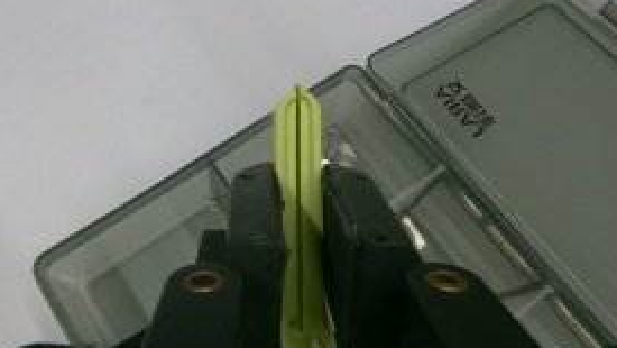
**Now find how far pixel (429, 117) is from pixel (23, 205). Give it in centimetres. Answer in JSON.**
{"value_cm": 16.7}

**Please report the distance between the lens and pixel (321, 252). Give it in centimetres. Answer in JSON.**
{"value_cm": 9.1}

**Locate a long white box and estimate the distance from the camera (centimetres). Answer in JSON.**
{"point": null, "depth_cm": null}

